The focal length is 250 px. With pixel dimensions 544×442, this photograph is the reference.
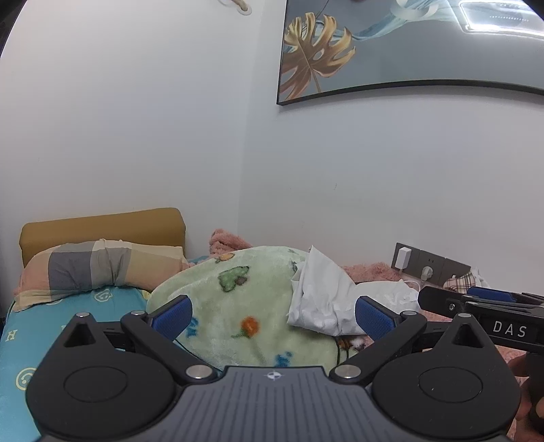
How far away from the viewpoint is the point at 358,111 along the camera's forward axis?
77.2cm

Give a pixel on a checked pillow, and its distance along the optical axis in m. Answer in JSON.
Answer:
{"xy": [102, 269], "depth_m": 0.749}

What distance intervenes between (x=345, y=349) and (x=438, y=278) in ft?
1.28

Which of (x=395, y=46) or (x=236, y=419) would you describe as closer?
(x=236, y=419)

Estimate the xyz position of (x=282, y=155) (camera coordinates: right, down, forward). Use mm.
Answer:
(27, -374, 1154)

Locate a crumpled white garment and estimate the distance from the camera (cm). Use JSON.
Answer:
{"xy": [323, 292], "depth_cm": 50.4}

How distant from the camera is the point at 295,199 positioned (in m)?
1.10

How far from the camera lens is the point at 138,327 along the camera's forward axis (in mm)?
79

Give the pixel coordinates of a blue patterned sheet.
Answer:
(20, 357)

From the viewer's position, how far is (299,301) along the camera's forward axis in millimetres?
475

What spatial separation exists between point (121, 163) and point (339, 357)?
1.27 metres

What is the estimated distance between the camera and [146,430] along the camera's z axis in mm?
36

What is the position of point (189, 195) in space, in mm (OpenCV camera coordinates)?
(-479, -218, 1325)

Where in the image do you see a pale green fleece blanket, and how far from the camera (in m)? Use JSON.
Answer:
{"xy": [238, 299], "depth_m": 0.546}

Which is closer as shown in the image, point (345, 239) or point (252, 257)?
point (252, 257)

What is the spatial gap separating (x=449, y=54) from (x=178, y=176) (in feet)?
4.29

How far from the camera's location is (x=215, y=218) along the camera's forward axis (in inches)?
56.81

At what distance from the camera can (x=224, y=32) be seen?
3.709 feet

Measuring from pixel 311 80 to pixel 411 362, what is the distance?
1081 mm

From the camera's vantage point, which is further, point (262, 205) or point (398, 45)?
point (262, 205)

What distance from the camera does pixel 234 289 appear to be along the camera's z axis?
56.4cm

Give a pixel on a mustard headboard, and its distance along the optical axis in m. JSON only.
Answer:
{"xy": [102, 224], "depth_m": 1.003}
